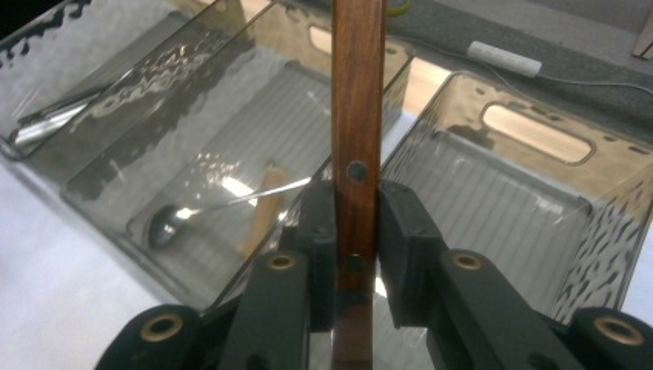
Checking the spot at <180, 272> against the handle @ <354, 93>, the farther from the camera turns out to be the spot at <180, 272>.
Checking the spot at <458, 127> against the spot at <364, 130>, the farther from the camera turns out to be the spot at <458, 127>.
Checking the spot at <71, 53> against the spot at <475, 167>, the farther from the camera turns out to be the spot at <71, 53>.
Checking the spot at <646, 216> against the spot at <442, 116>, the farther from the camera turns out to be the spot at <442, 116>.
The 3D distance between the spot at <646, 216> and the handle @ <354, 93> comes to 0.229 m.
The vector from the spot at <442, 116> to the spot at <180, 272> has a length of 0.272 m.
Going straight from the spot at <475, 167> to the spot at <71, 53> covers 0.457 m.
